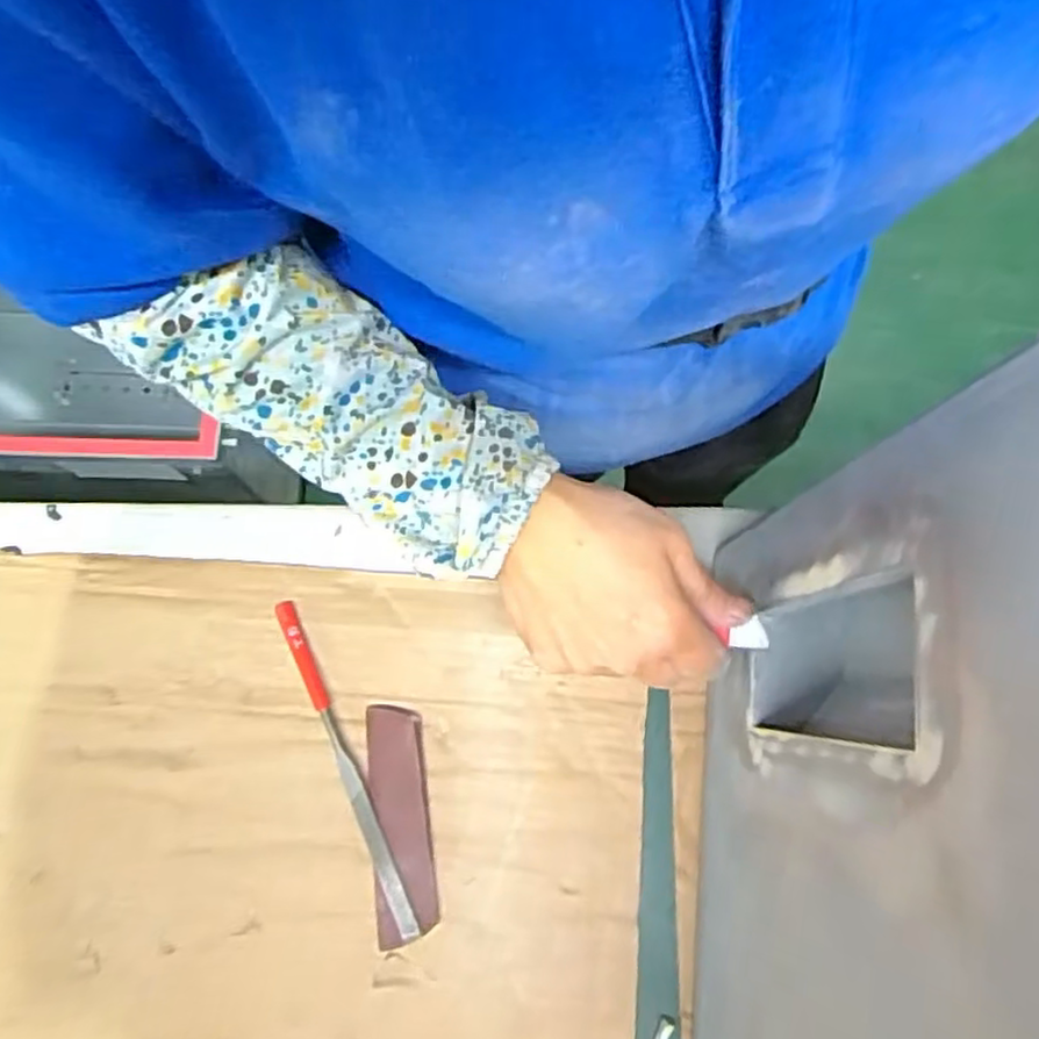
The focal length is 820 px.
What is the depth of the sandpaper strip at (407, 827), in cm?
41.9
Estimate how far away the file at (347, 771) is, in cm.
42.4
